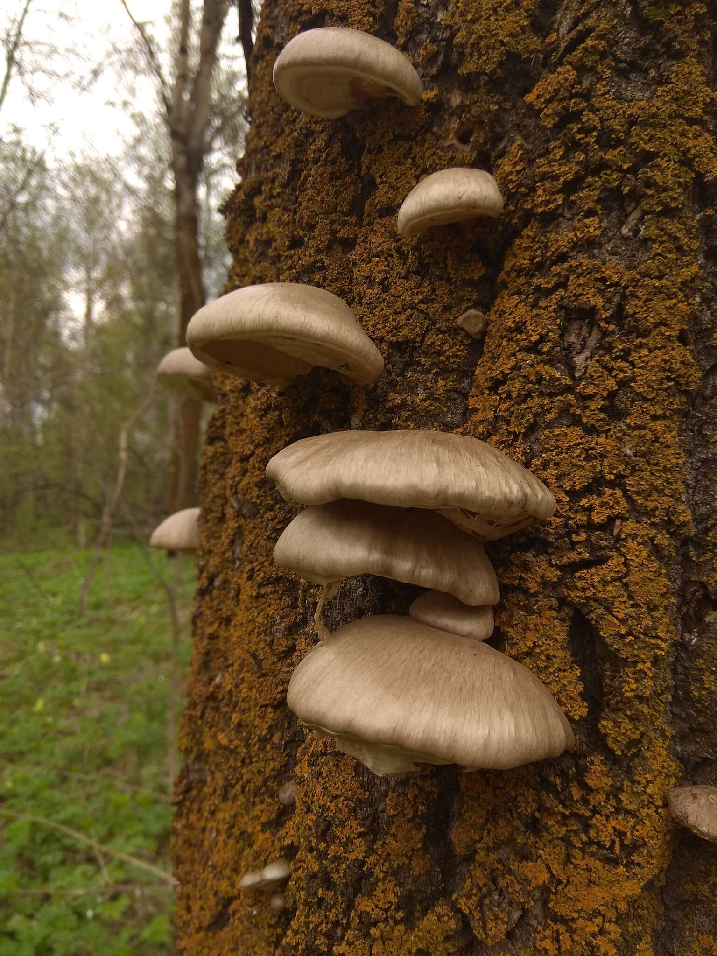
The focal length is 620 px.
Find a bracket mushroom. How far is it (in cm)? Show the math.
Location: (425, 699)
Edge pixels: (292, 676), (571, 730)
Size in pixels = sqrt((571 - 292)^2 + (730 - 676)^2) = 284 px
True size ≈ 10.2 cm
Distance = focal length * true size / size in pixels = 620 * 10.2 / 284 = 22.3 cm
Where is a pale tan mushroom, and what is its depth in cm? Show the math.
Location: (416, 478)
Edge pixels: (272, 458), (553, 498)
Size in pixels = sqrt((553 - 272)^2 + (498 - 458)^2) = 284 px
True size ≈ 10.5 cm
Distance = focal length * true size / size in pixels = 620 * 10.5 / 284 = 22.9 cm
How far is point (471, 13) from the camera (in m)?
0.304
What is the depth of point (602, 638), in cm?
25.9
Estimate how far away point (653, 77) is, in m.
0.277
